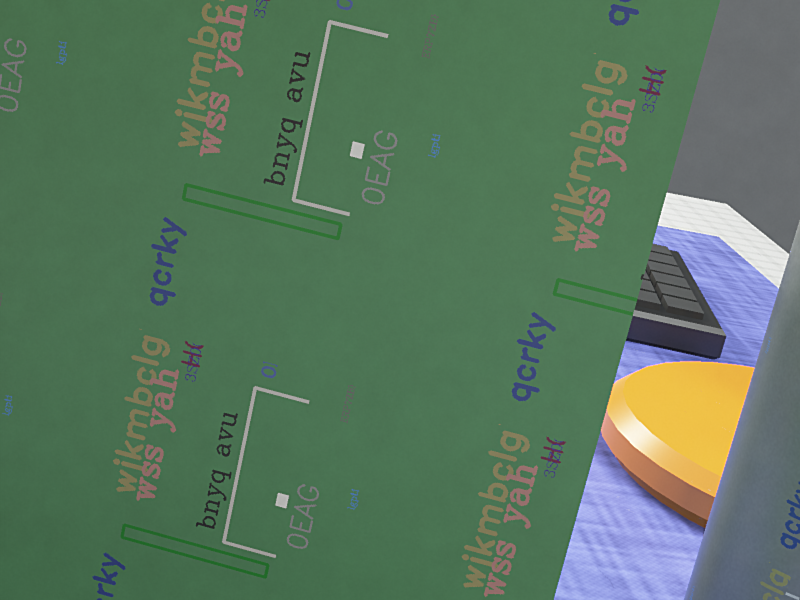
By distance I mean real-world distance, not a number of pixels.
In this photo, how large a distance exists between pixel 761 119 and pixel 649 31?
320.0 cm

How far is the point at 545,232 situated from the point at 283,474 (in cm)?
5.3

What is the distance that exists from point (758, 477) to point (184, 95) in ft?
0.561

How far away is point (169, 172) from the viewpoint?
0.702 ft

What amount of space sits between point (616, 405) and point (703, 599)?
0.182m

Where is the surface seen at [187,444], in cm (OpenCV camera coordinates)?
(-3.1, 2.1, 22.4)

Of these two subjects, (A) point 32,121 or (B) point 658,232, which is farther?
(B) point 658,232

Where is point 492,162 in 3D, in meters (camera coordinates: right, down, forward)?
(0.012, -0.019, 0.206)

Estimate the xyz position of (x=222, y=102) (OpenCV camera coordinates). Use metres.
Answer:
(-0.024, -0.027, 0.210)

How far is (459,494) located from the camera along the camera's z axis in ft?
0.720

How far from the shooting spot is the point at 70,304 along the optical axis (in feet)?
0.727

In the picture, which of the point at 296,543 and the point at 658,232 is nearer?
the point at 296,543

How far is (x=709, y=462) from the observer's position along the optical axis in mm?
481

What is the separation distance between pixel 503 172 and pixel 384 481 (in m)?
0.049

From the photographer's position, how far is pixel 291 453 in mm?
222

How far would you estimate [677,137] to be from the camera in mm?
201

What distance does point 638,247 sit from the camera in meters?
0.206

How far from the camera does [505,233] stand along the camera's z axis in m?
0.208

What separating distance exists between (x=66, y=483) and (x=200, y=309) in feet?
0.116

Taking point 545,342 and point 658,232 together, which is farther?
point 658,232

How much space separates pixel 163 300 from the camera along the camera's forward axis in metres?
0.219
